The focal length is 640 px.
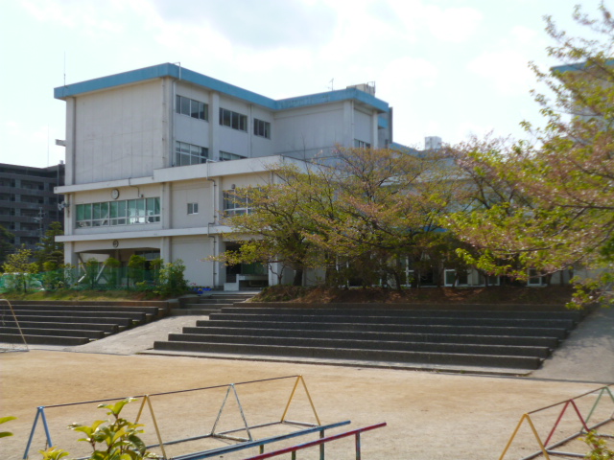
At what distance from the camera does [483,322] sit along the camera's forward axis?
19109 mm

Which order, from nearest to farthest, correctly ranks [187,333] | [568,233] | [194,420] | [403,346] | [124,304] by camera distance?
[568,233] < [194,420] < [403,346] < [187,333] < [124,304]

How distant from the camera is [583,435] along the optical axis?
28.4ft

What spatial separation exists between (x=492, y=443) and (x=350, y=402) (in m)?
3.64

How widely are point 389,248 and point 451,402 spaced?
39.0 feet

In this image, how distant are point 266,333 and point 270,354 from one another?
5.54ft

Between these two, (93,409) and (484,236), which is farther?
(93,409)

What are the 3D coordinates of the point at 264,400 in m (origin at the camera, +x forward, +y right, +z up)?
(12.07, -0.80, -3.20)

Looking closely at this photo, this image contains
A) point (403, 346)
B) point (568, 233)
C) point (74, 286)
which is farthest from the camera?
point (74, 286)

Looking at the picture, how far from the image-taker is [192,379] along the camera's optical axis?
15.2 meters

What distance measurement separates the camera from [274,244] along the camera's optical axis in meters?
26.6

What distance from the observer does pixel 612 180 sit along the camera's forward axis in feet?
21.9

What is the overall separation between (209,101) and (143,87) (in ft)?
13.4

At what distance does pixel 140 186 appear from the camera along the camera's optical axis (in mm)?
38438

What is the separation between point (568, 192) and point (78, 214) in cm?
3890

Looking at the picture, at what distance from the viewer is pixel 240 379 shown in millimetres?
15031

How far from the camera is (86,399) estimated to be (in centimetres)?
1249

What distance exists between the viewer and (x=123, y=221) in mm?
39281

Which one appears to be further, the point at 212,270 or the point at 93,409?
the point at 212,270

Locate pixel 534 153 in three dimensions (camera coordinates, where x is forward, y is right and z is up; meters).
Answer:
(9.38, 3.33, 1.11)

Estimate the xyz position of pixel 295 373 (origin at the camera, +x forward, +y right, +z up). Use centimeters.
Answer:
(1614, -30, -361)

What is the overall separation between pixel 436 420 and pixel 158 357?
12.7 meters

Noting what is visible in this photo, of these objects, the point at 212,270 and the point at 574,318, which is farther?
the point at 212,270
